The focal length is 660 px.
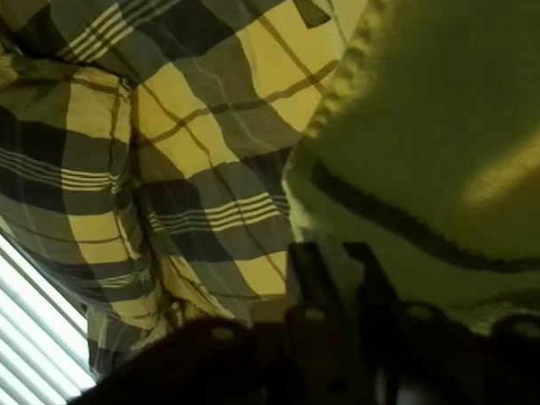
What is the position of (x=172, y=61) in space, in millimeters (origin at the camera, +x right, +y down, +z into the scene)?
(-116, -167, 766)

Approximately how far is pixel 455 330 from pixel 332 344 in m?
0.02

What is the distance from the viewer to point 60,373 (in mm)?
1780

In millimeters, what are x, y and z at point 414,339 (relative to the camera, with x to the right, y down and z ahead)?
(25, 24, 119)

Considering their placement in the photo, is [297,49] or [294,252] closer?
[294,252]

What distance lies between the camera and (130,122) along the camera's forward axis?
37.22 inches

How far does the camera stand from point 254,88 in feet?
2.29

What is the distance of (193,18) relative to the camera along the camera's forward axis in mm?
670

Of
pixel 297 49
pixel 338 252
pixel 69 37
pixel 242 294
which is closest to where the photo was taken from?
pixel 338 252

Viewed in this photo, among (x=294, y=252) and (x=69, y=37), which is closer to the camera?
(x=294, y=252)

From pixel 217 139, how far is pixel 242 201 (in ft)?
0.40

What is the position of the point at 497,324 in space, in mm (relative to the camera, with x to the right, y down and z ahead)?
(42, 23, 126)

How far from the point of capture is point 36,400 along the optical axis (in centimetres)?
173.6

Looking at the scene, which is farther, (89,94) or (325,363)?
(89,94)

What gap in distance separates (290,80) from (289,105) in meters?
0.04

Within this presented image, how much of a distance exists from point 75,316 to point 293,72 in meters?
1.37

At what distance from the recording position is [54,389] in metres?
1.77

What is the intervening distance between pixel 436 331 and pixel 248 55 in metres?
0.57

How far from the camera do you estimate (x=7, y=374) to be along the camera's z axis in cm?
169.2

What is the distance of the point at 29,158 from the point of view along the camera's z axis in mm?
924

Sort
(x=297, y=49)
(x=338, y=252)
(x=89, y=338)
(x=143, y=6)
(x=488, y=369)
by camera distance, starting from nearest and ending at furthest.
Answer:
(x=488, y=369) < (x=338, y=252) < (x=297, y=49) < (x=143, y=6) < (x=89, y=338)

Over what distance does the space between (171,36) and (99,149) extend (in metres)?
0.26

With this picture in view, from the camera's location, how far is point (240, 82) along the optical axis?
0.71 m
